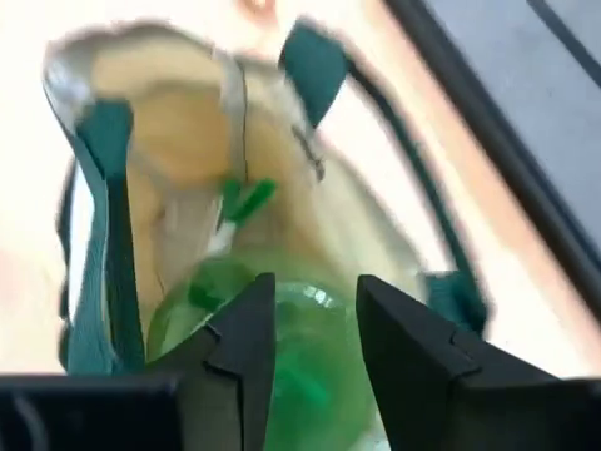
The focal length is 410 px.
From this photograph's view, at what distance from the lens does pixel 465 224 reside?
1.003 feet

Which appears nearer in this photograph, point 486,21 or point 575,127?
point 575,127

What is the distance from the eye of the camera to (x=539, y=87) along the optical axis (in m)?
1.488

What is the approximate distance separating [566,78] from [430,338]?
1.821 meters

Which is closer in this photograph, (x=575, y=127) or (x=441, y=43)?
(x=441, y=43)

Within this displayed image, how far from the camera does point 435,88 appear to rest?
346 millimetres

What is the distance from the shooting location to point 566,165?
1378 millimetres

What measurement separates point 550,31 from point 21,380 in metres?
1.995

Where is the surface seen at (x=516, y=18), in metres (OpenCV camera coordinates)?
(0.838, -0.806, 1.597)

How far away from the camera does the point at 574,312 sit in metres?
0.289

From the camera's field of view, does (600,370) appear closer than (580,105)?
Yes

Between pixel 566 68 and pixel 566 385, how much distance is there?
6.151 feet

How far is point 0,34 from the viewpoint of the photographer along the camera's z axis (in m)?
0.324

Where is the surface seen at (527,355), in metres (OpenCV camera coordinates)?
(0.152, 0.087, 0.277)

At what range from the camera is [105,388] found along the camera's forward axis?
34 millimetres

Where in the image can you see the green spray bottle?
(323,357)

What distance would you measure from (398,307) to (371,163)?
0.798 feet

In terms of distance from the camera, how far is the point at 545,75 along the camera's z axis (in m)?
1.510
